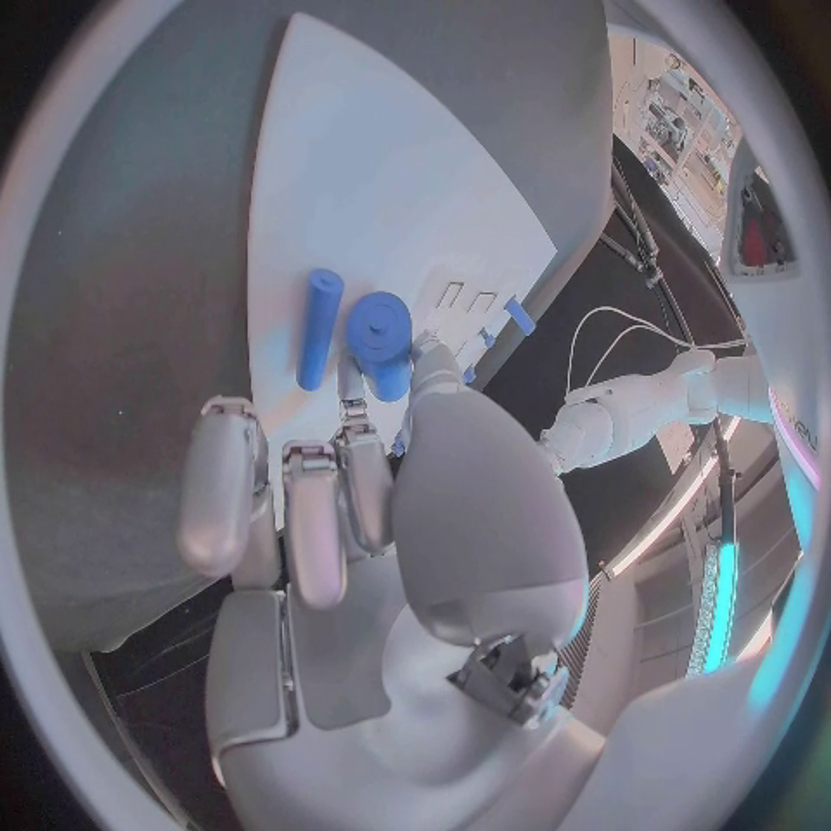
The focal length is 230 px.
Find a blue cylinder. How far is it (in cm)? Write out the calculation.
Pixel: (317, 324)
Opposite edges: (312, 391), (327, 270)
Size in the image = sqrt((327 - 312)^2 + (391 - 270)^2) = 122 px
True size: about 4.9 cm
Distance from the camera = focal length * true size / size in the image = 230 * 4.9 / 122 = 9.2 cm
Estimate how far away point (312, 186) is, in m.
0.059
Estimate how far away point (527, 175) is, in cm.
11.8
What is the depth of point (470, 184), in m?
0.099
